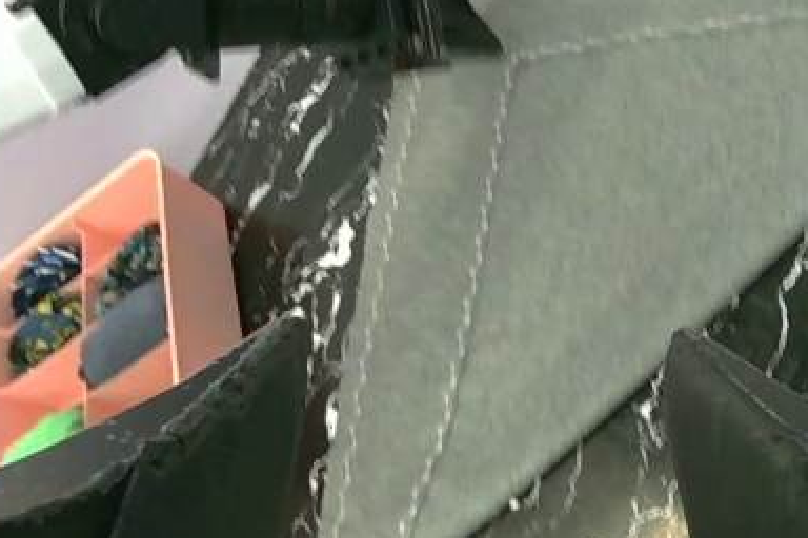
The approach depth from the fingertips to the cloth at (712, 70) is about 13.4 in.
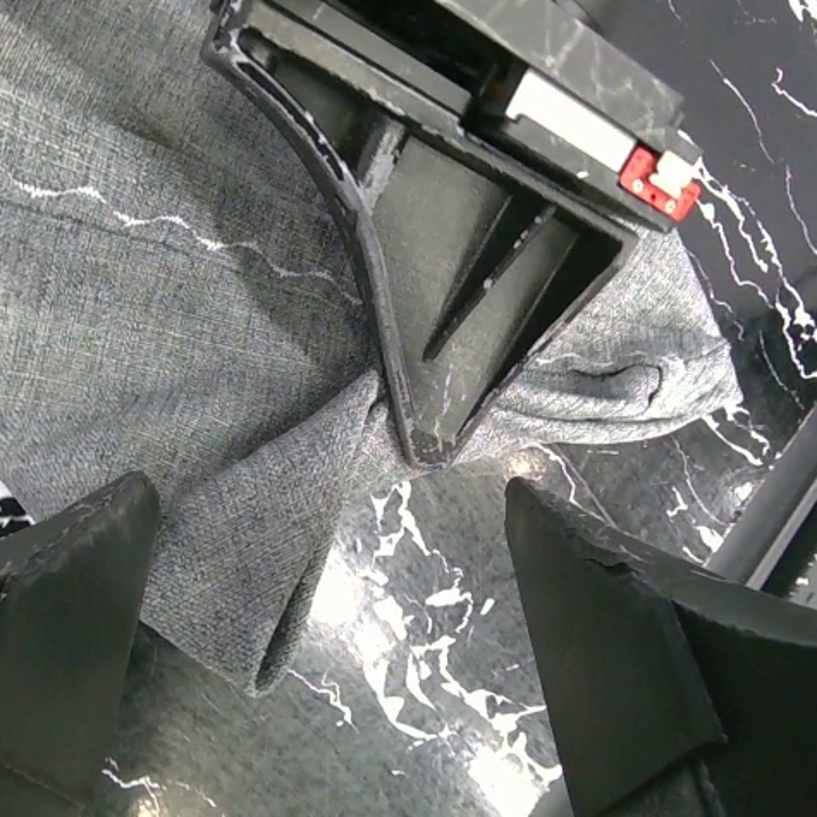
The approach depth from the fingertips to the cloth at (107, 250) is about 2.7 in.
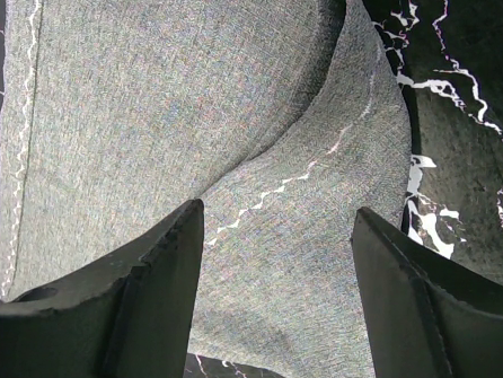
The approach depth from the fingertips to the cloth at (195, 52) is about 3.7 in.
